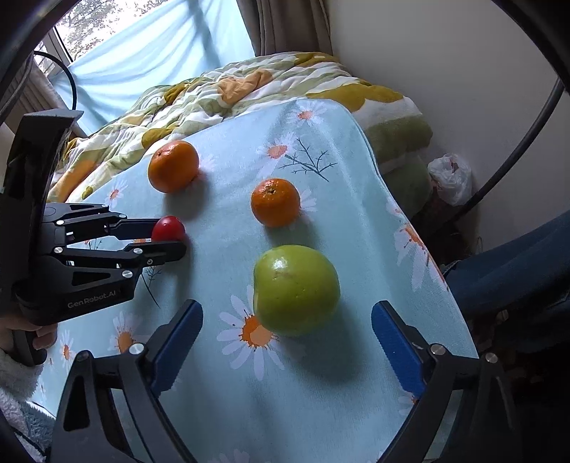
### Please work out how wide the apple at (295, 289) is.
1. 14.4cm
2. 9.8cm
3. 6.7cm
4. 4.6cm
4

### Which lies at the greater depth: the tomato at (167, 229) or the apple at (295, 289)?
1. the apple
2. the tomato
2

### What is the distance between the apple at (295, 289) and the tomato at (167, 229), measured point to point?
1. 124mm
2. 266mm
1

